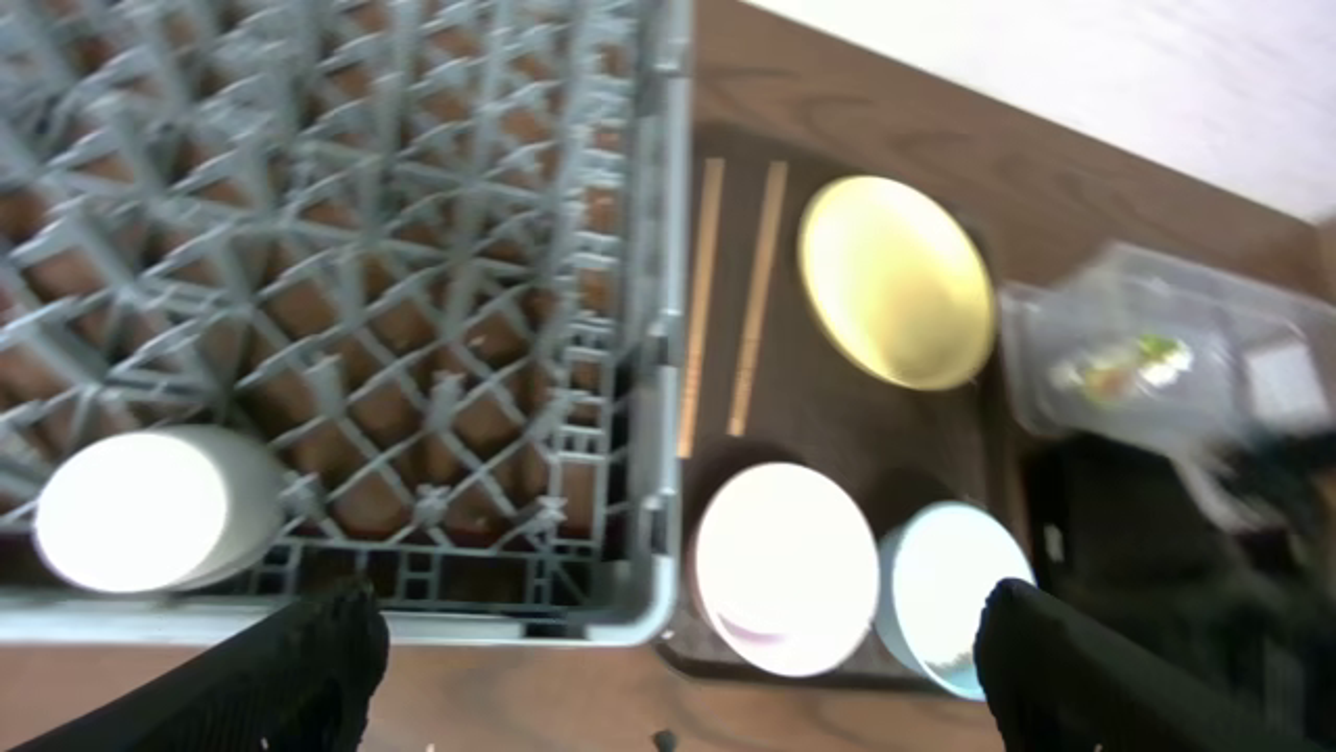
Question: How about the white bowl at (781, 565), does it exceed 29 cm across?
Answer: No

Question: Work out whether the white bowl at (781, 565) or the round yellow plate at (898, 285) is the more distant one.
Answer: round yellow plate

